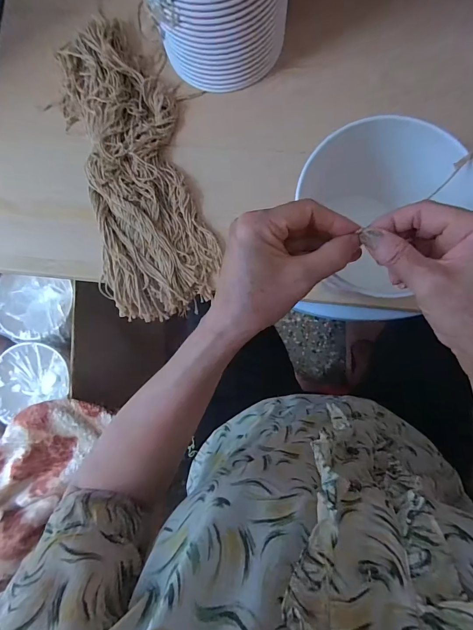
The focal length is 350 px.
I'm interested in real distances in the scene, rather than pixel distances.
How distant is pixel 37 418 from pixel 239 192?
20.49 inches

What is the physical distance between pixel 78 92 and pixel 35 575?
546 mm

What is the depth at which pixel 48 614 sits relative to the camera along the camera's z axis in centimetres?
20.6

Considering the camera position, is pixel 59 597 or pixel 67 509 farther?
pixel 67 509

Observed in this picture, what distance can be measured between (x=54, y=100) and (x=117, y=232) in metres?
0.241

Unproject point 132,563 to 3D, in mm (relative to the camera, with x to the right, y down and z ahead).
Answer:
(-76, 182, 253)

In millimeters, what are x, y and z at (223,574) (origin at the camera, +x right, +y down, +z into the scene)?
(-8, 147, 196)

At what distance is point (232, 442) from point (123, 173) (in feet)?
1.270

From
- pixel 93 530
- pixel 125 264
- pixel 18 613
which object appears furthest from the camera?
pixel 125 264

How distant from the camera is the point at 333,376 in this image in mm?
1068

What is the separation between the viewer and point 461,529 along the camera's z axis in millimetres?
235

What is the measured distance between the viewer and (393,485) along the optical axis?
268mm

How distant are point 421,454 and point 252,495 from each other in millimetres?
238

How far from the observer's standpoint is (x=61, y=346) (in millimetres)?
690

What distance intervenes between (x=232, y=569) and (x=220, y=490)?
60 mm

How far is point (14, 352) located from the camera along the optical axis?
0.693m

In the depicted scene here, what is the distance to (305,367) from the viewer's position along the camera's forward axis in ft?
3.559

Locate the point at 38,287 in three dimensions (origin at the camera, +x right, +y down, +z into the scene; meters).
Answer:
(-0.397, -0.056, 0.694)

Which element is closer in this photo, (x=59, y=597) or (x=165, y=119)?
(x=59, y=597)

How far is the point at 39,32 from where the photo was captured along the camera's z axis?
1.706ft

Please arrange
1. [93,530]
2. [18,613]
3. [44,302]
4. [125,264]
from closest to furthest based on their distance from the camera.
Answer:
1. [18,613]
2. [93,530]
3. [125,264]
4. [44,302]

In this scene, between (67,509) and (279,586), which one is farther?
(67,509)

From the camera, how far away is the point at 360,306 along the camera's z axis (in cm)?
43.4
